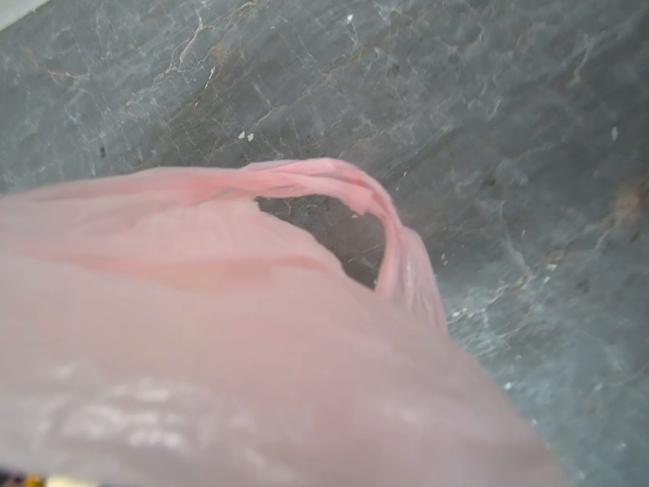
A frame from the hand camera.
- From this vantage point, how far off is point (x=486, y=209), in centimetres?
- About 18.0 cm.
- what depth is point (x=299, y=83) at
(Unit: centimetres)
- 20.5 cm or so.
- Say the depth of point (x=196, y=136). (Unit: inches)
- Estimated at 8.4 in.
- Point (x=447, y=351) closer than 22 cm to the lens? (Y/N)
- Y
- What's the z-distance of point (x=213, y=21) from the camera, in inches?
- Maybe 8.7 in.
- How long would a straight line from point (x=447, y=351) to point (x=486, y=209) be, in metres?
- They're about 0.083 m apart.
